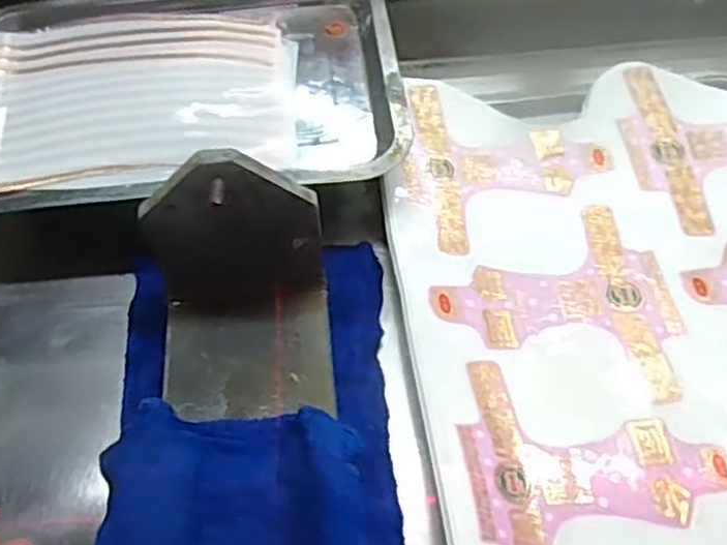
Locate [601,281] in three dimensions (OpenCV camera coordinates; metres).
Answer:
(0.145, 0.006, 0.467)

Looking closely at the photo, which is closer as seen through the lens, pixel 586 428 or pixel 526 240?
pixel 586 428

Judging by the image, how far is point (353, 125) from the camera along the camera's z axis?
488 millimetres

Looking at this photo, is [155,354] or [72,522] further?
[155,354]

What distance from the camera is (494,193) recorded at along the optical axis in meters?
0.505

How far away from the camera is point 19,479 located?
40.9 centimetres

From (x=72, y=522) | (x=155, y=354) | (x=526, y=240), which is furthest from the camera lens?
(x=526, y=240)

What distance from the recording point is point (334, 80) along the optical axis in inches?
20.26

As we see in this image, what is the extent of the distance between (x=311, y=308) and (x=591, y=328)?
0.547 ft

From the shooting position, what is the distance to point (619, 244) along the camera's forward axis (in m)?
0.482

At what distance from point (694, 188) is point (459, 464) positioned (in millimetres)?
261

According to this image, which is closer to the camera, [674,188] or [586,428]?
[586,428]

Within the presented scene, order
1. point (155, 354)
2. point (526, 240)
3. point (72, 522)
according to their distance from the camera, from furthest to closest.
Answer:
point (526, 240) > point (155, 354) > point (72, 522)

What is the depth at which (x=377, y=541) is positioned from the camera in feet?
1.228

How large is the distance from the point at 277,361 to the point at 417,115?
20.8 centimetres

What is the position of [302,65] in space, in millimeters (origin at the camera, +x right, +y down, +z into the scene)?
(-45, -147, 520)

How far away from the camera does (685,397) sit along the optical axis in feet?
1.407

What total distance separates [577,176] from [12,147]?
371 millimetres

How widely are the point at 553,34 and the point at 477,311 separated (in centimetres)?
31.4

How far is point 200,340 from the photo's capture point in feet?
1.444

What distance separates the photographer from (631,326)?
0.451 meters

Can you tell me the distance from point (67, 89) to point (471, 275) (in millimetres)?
298

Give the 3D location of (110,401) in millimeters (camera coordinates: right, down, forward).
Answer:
(-152, 78, 427)
